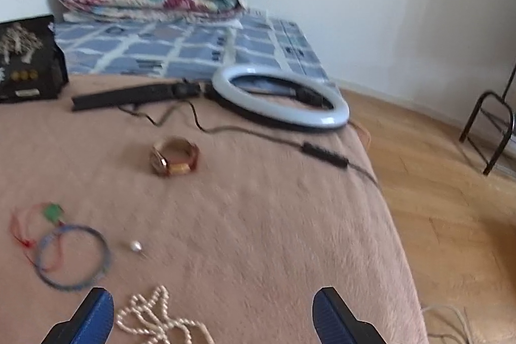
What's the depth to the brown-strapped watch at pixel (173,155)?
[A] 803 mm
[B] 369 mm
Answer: B
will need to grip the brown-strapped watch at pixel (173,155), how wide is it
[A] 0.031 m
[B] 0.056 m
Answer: B
